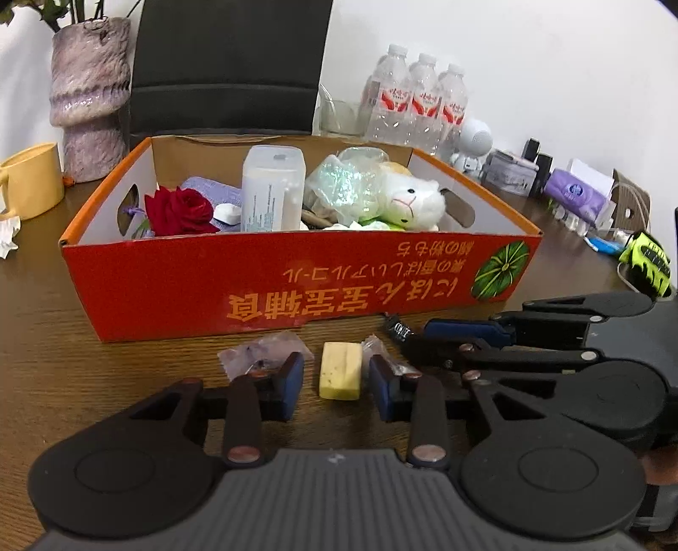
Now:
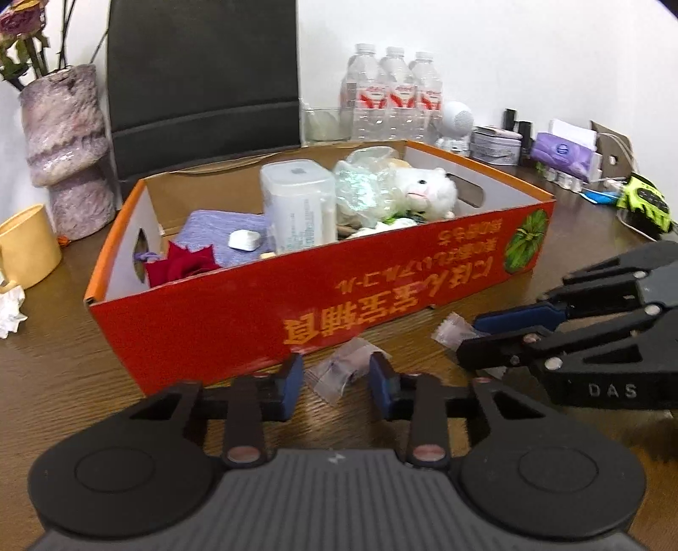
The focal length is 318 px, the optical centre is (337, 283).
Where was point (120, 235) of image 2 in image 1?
[111, 187]
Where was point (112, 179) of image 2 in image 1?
[126, 131]
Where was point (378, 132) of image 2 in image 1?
[393, 135]
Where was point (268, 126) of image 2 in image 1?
[282, 109]
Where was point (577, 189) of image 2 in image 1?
[582, 232]
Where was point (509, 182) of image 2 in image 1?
[501, 208]
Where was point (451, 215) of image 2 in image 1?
[433, 229]
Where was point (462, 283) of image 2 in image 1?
[420, 298]
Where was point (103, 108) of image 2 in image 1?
[130, 62]
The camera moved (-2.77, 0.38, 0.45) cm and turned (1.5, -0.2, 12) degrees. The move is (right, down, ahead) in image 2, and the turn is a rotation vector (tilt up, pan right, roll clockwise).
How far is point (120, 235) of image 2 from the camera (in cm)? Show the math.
In image 1: (111, 187)
Lens distortion: too large to triangulate
Depth ≈ 17.0 cm
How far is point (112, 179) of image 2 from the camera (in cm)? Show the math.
In image 1: (126, 131)
Lens distortion: too large to triangulate
Depth ≈ 38.2 cm
